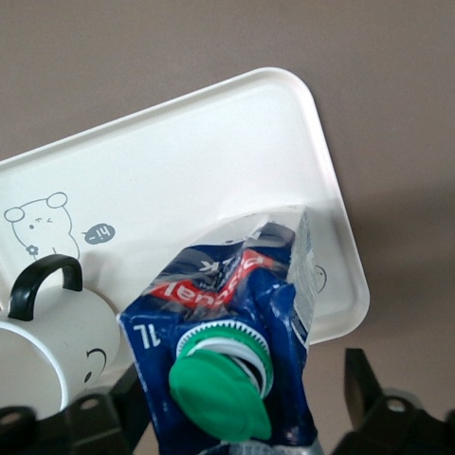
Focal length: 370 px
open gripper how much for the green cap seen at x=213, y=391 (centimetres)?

3.1

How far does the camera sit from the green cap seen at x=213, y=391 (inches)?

4.1

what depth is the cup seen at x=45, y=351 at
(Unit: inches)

9.5

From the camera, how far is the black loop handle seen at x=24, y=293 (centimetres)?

24.9

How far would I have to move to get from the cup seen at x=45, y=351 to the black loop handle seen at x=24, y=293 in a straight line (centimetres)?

4.3

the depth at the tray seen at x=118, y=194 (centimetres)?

30.4

